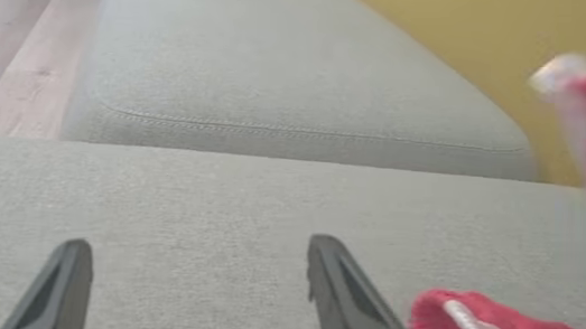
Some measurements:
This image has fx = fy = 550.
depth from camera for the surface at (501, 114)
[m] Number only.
0.749
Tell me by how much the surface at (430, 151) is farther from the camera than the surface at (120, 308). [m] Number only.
0.396
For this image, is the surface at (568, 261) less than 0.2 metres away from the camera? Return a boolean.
False
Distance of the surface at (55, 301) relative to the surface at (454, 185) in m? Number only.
0.408
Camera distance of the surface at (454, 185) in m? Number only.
0.454
